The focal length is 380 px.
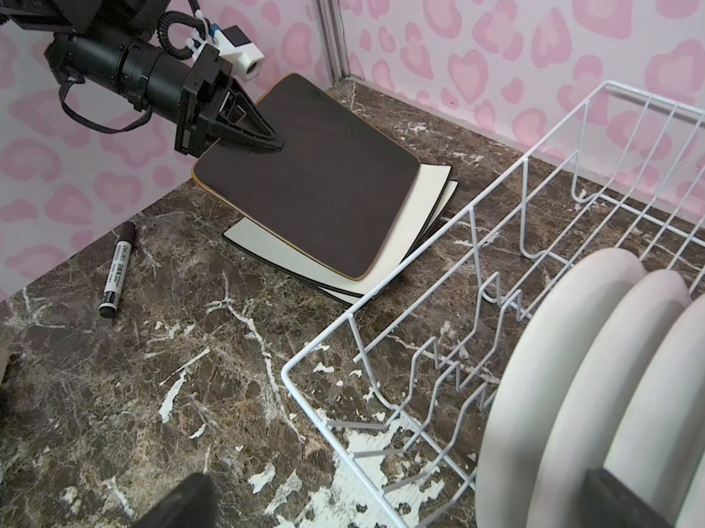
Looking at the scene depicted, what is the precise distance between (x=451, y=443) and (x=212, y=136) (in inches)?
14.75

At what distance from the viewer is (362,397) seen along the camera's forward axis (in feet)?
1.168

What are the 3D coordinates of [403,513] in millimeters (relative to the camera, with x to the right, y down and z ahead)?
(42, 188, 293)

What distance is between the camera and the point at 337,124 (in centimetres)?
48.8

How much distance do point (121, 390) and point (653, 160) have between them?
655mm

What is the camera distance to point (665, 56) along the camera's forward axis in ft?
1.212

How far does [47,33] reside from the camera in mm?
497

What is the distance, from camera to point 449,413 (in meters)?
0.330

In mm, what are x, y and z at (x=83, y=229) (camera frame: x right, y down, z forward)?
(-398, -47, 616)

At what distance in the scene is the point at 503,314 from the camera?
377 mm

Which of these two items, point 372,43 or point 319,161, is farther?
point 372,43

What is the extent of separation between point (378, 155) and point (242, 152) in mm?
164

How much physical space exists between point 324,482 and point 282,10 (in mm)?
671

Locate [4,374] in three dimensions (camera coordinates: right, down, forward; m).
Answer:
(-0.370, 0.112, 0.445)

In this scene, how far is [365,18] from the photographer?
0.657 m

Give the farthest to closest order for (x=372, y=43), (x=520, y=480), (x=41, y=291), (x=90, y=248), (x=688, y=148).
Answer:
(x=372, y=43) > (x=90, y=248) > (x=41, y=291) > (x=688, y=148) > (x=520, y=480)

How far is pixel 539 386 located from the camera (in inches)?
6.41

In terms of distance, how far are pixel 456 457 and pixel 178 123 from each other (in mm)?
404

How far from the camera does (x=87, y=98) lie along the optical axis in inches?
21.57

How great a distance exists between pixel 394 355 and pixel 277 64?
55.5cm

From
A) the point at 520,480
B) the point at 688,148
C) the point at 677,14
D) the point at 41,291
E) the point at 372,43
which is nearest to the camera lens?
the point at 520,480

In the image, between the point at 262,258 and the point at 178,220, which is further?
the point at 178,220
